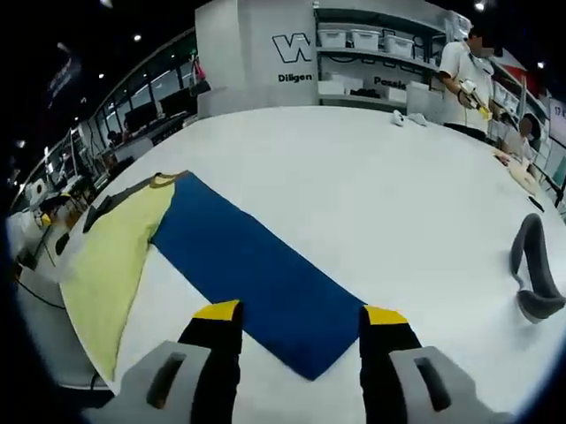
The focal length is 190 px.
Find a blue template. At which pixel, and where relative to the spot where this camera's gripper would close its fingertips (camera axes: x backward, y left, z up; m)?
(256, 274), offset (-0.060, 0.050, 0.000)

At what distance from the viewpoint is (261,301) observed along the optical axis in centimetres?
16.5

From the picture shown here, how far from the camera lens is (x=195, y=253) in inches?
8.30

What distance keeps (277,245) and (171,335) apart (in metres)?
0.162

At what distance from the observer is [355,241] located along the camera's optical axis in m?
0.210

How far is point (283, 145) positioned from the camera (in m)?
0.436

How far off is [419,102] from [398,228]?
189.1 cm

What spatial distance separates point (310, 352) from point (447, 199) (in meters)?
0.326

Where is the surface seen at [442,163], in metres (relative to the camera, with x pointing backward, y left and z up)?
(-0.348, -0.380, 0.147)

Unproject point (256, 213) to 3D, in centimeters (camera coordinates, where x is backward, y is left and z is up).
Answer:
(-25.9, 5.2, 1.1)

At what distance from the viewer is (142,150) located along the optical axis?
5.417 feet

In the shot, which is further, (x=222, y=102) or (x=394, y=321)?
(x=222, y=102)

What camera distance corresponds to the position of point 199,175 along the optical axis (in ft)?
1.215

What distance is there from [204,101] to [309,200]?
2568mm

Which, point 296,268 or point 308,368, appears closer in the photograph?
point 308,368

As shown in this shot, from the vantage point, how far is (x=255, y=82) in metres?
2.081

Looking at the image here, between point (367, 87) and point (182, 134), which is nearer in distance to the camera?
point (182, 134)

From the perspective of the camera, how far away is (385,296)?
15.7 centimetres
